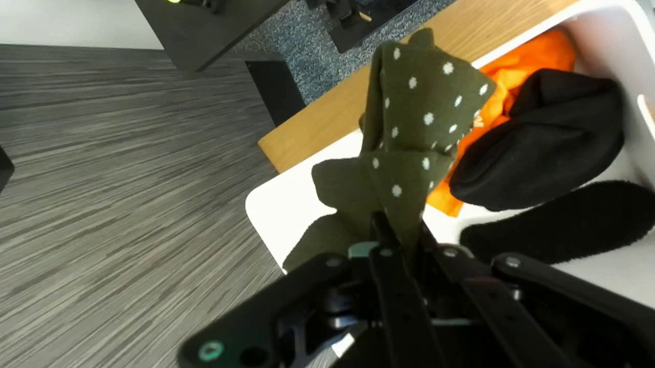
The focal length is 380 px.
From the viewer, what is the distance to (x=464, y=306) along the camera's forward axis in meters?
0.100

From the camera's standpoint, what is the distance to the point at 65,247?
45.2 cm

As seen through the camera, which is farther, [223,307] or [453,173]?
[223,307]

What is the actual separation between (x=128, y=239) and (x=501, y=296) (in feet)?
1.781

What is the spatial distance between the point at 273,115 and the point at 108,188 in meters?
0.564

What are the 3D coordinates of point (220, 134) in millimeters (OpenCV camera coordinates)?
(-229, -110, 793)

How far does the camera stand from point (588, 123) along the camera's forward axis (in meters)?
0.356

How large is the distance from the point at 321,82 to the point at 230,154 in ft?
1.704

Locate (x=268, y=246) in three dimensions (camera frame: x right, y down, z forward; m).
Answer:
(-0.070, 0.069, 0.436)

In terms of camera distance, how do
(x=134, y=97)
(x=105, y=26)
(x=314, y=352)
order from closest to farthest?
1. (x=314, y=352)
2. (x=105, y=26)
3. (x=134, y=97)

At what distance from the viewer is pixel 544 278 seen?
112mm

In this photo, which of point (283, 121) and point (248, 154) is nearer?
point (248, 154)

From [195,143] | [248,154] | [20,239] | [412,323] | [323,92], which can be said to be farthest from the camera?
[323,92]

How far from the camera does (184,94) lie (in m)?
0.734

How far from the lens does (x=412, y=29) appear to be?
41.46 inches

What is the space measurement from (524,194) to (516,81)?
0.408 ft

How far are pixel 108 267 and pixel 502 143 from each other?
19.81 inches

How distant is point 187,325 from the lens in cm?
56.7

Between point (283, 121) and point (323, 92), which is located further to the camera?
point (323, 92)

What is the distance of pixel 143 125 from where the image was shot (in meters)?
0.618

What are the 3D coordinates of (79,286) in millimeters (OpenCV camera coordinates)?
(-300, 121, 452)

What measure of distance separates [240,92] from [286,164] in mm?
423

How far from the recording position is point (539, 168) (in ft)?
1.303
